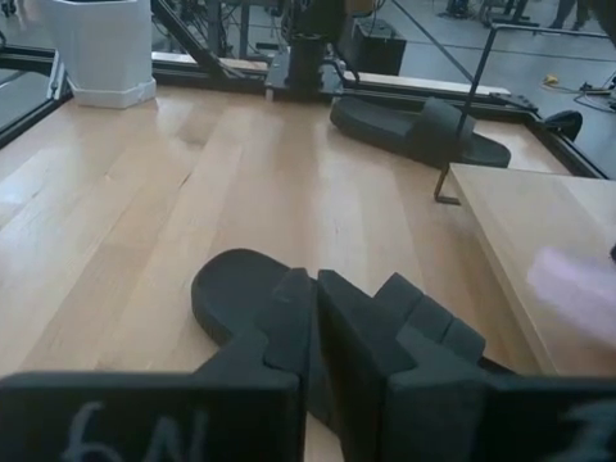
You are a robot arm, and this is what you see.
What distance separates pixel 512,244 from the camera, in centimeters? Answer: Looks like 35.3 cm.
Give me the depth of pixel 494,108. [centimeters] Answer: Its depth is about 70.3 cm.
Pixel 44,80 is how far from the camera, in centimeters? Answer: About 61.6 cm from the camera.
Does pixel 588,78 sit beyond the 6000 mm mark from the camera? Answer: No.
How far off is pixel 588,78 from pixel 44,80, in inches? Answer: Approximately 170.8 in.
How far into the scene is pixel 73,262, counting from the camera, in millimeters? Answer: 327 mm from the camera.
